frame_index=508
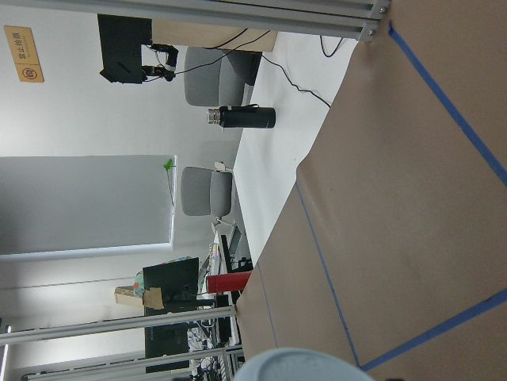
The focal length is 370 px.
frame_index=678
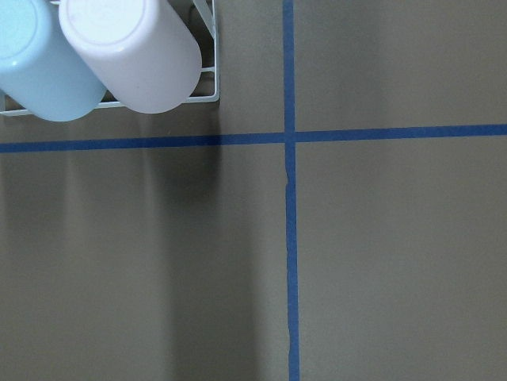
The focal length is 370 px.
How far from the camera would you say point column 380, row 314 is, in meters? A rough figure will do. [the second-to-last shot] ~0.5 m
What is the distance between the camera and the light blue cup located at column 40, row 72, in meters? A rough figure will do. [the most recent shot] ~0.2 m
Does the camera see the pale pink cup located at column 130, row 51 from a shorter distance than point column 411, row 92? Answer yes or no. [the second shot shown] Yes
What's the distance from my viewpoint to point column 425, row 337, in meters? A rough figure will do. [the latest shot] ~0.3 m
